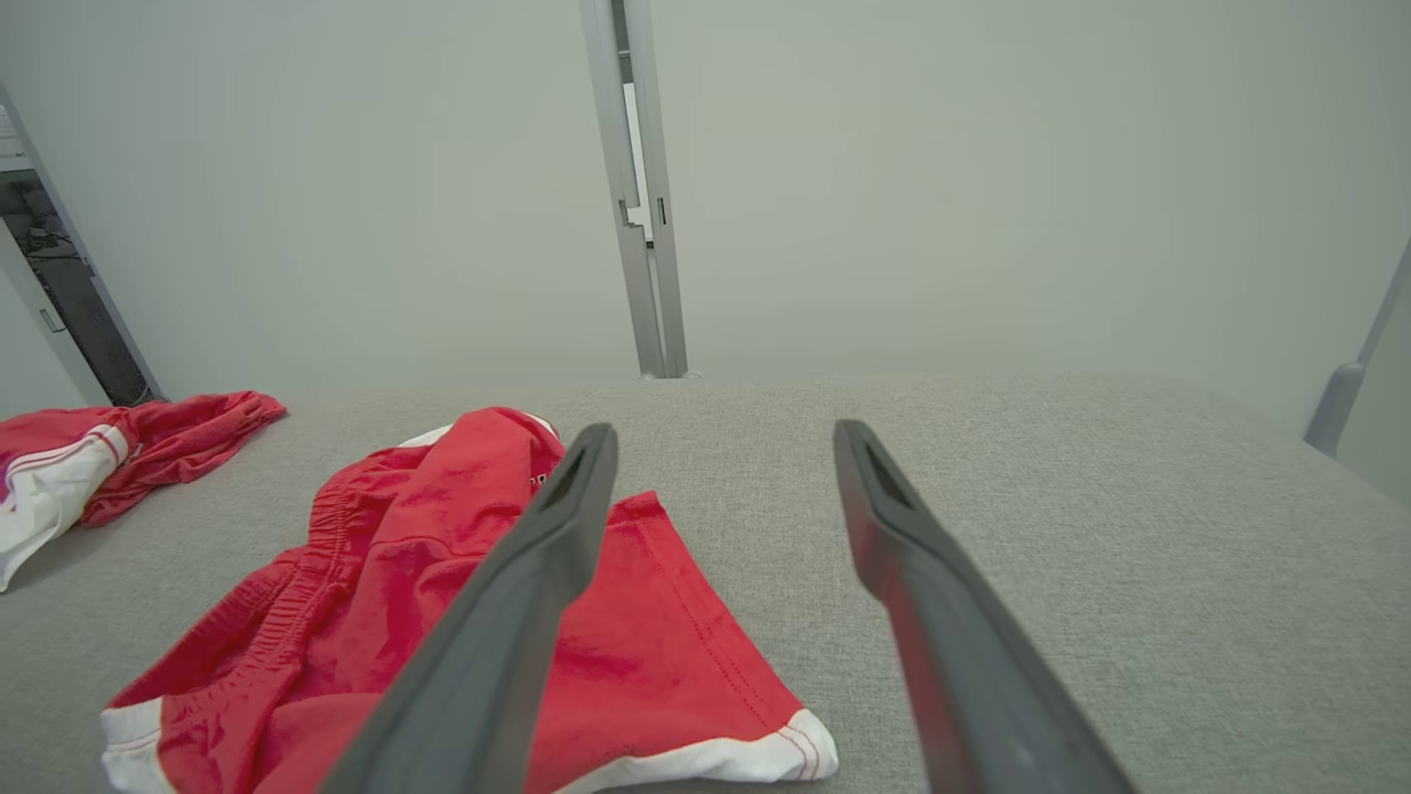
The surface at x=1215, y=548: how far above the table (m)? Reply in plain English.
It's 0.000 m up.
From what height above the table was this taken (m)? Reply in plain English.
It's 0.213 m up.
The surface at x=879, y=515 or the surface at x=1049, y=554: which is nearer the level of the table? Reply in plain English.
The surface at x=1049, y=554 is lower.
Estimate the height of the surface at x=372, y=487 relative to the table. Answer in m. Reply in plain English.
It's 0.044 m up.
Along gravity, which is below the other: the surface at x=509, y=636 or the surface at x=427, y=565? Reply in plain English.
It's the surface at x=427, y=565.
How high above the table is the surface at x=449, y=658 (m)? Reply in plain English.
Its height is 0.162 m.
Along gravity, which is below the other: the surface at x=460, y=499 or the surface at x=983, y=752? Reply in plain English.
It's the surface at x=460, y=499.
